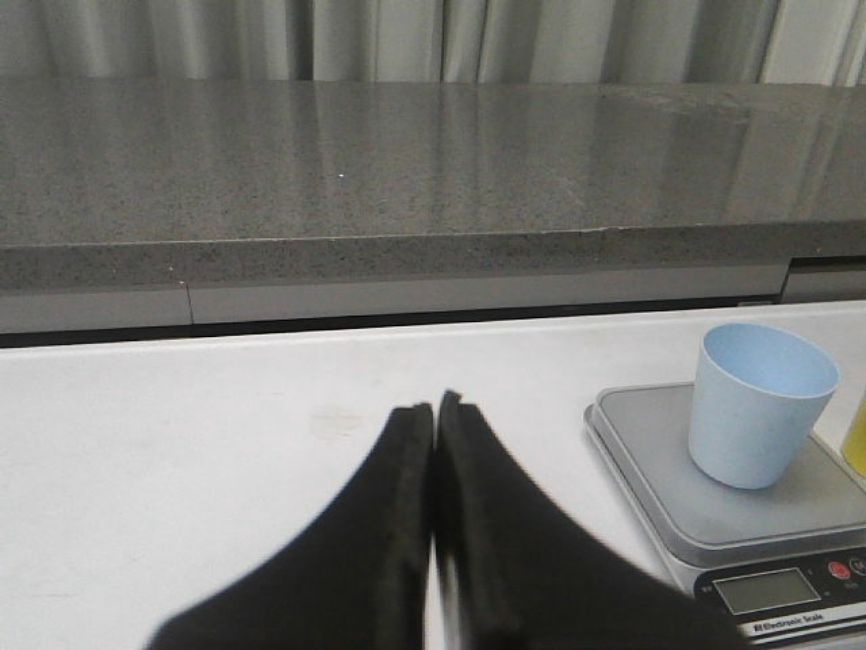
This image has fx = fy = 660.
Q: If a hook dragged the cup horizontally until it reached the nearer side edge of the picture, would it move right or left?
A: Right
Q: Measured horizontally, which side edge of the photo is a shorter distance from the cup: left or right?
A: Right
